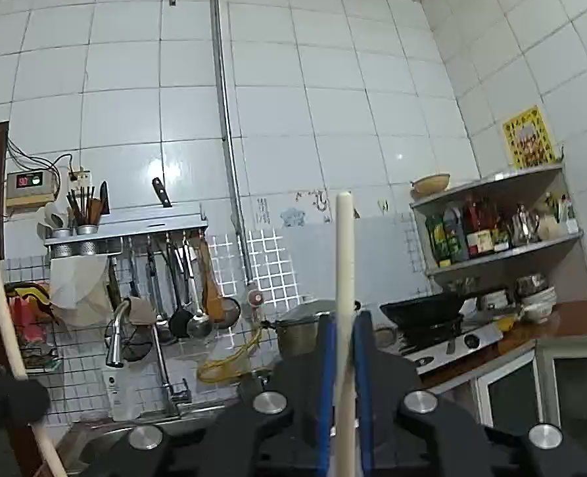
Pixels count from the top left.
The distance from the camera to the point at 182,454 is 0.07 m.
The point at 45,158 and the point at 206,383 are 1.00 m apart.
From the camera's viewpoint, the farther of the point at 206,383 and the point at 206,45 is the point at 206,45.
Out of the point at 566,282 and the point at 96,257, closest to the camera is the point at 96,257.
